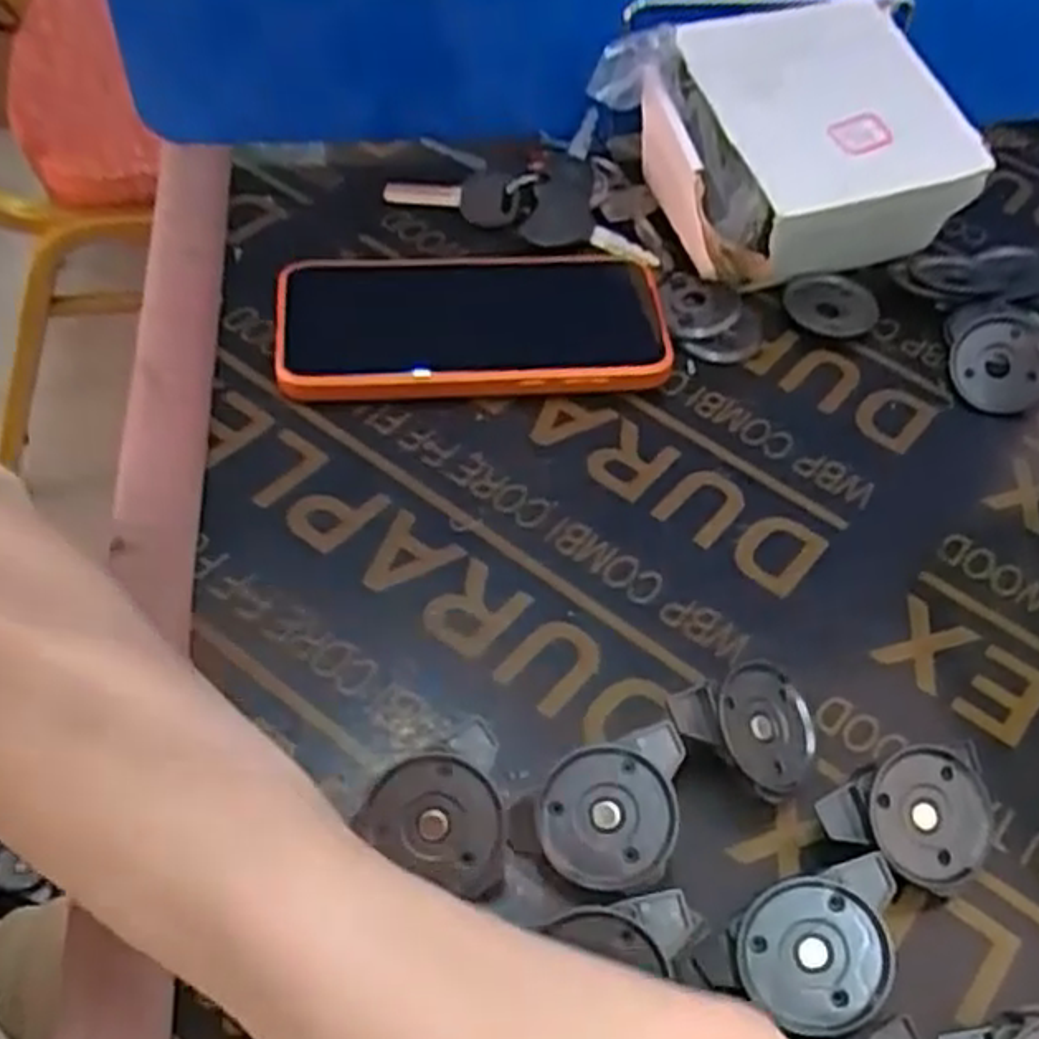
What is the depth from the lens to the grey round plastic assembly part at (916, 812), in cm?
34.0
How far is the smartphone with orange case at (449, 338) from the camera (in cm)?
46.4
